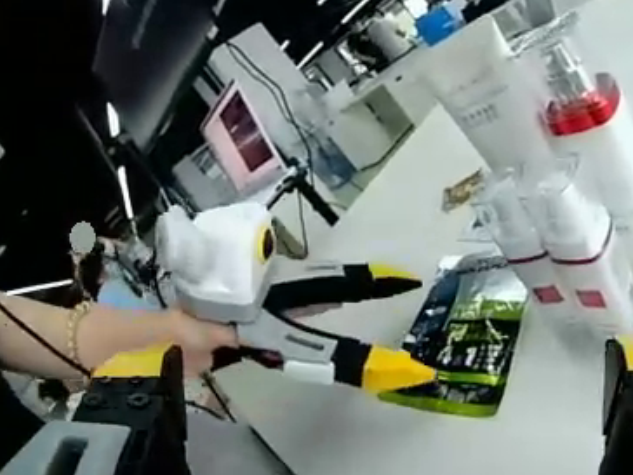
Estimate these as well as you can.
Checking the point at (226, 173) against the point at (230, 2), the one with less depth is the point at (226, 173).
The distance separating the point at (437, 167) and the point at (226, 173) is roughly 0.663 m.
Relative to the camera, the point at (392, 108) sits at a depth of 3.636 m.
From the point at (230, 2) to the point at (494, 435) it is 4.671 m.
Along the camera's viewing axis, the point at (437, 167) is 0.584 m out.
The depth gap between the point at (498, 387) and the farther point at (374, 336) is 0.158 m.
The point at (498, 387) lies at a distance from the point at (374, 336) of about 0.167 m.
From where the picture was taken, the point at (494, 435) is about 0.183 m away.
